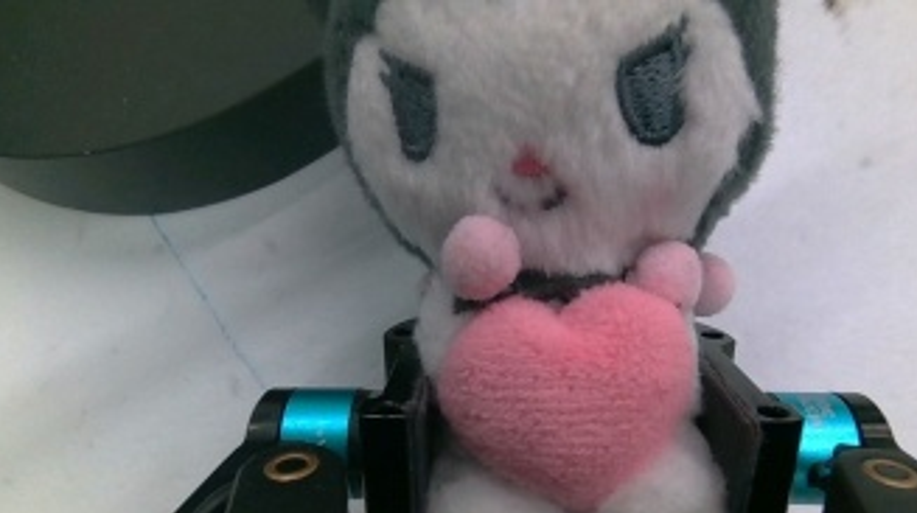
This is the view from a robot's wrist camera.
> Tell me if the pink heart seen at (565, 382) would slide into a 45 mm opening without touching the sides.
yep
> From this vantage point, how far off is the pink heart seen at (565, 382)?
61 mm
